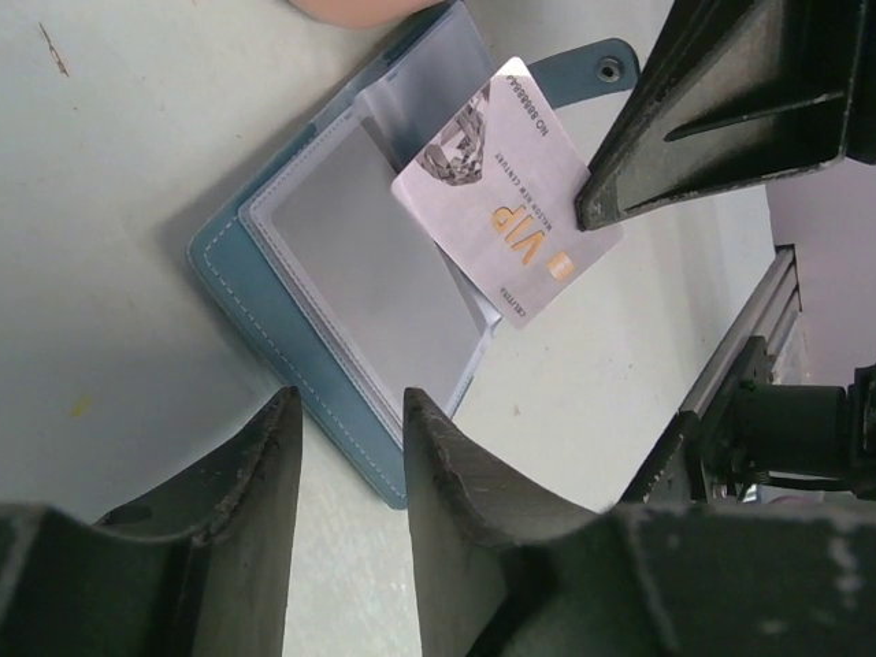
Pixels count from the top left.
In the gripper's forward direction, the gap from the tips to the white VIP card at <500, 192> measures 7 centimeters.
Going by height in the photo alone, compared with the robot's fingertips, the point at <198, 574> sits lower.
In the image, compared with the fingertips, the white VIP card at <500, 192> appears higher.
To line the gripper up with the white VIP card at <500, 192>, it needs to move 5 centimeters to the right.
